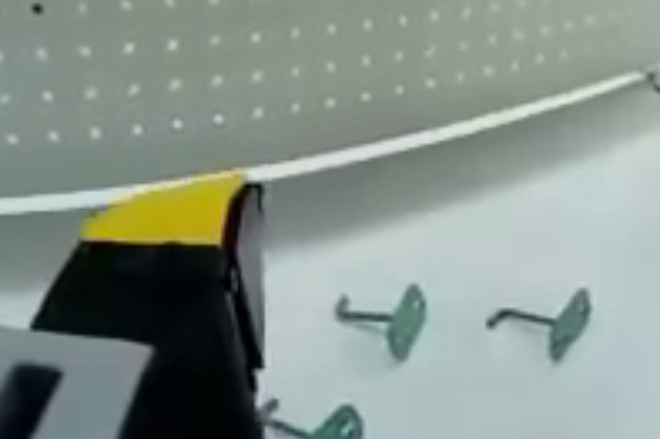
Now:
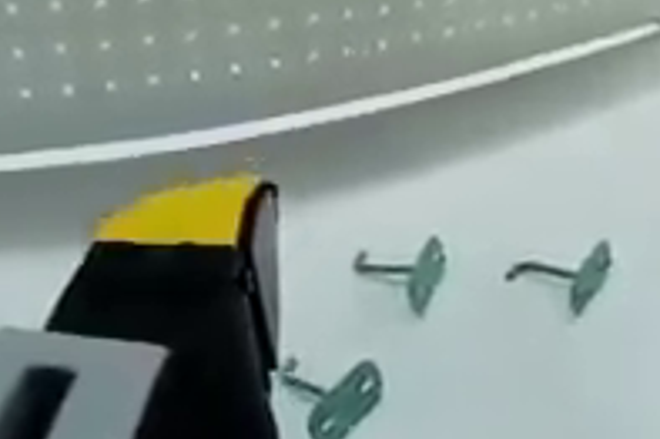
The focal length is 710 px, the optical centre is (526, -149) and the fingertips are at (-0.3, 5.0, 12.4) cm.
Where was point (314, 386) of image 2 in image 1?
[295, 429]
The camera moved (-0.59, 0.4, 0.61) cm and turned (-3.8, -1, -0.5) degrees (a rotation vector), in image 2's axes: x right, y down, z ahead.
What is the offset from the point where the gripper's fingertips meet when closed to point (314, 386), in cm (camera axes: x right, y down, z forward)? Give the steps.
In image 1: (295, 429)
Lens distortion: too large to triangulate
Depth: about 21.4 cm
Right of the camera: about -8.5 cm
Down from the camera: about 21.3 cm
From the fingertips = (right, down, depth) - fingertips = (-8.5, 21.3, 21.4) - (-0.3, 5.0, 12.4) = (-8.2, 16.3, 9.0) cm
Between the fingers? no
